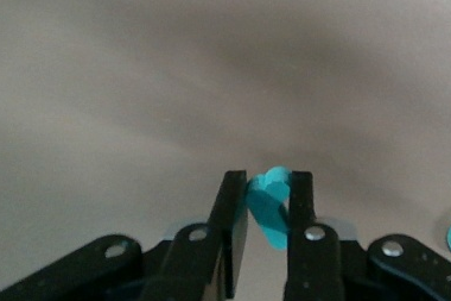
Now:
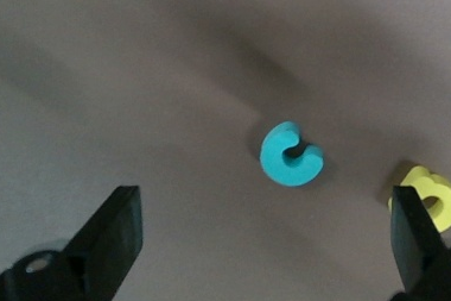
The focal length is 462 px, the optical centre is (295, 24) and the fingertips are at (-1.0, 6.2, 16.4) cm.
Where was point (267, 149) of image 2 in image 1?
out of view
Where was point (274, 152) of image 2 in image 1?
out of view
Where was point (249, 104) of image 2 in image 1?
[433, 201]
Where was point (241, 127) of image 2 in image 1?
[427, 223]
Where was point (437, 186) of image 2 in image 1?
out of view
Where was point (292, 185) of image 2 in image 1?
out of view
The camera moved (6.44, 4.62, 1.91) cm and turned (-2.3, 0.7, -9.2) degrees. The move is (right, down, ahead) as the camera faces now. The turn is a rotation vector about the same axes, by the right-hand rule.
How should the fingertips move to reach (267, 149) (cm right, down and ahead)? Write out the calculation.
In image 1: out of view, so can't triangulate
Depth ≈ 18.4 cm
Right of the camera = (x - centre x) × depth / focal length = (267 - 295) × 18.4 / 462 = -1.1 cm
Down from the camera = (y - centre y) × depth / focal length = (149 - 24) × 18.4 / 462 = 5.0 cm
Offset = (right, down, depth) - fingertips = (-1.1, 5.0, 18.4) - (-1.0, 6.2, 16.4) = (-0.1, -1.2, 2.0) cm
Between the fingers? no
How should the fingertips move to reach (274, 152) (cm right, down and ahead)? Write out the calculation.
In image 1: out of view, so can't triangulate
Depth ≈ 18.4 cm
Right of the camera = (x - centre x) × depth / focal length = (274 - 295) × 18.4 / 462 = -0.8 cm
Down from the camera = (y - centre y) × depth / focal length = (152 - 24) × 18.4 / 462 = 5.1 cm
Offset = (right, down, depth) - fingertips = (-0.8, 5.1, 18.4) - (-1.0, 6.2, 16.4) = (0.2, -1.1, 2.0) cm
Between the fingers? no
